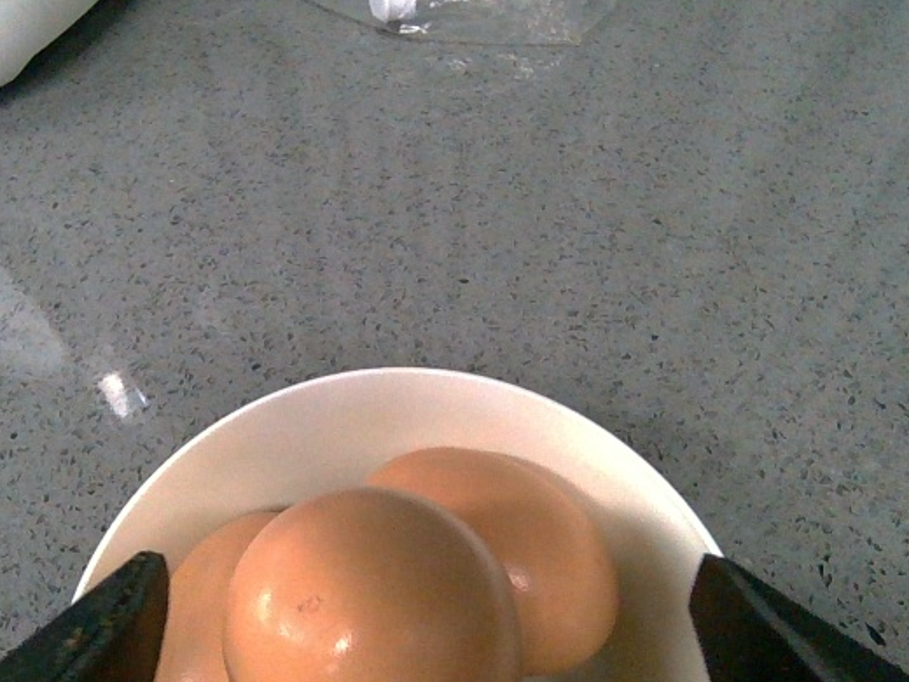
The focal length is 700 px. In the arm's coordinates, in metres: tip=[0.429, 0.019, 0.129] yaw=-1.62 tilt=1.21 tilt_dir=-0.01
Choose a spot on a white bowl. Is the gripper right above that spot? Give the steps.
White bowl: at (383, 415)
Where the gripper would land: (417, 575)
Offset right in the image ≈ -0.005 m
Offset up in the image ≈ 0.049 m
Image right, in the arm's axes = (cos(yaw), sin(yaw)) = (cos(-1.62), sin(-1.62)) = (-0.049, -0.999)
Image up, in the arm's axes = (-sin(yaw), cos(yaw)) = (0.999, -0.049)
Move = offset right · image right + offset up · image up = -0.005 · (-0.049, -0.999) + 0.049 · (0.999, -0.049) = (0.049, 0.003) m
Goal = tip + move = (0.429, 0.019) + (0.049, 0.003) = (0.478, 0.022) m
Distance to move = √(0.049² + 0.003²) = 0.049 m
Lined up (within 0.02 m)? 0.049 ≥ 0.02, so no
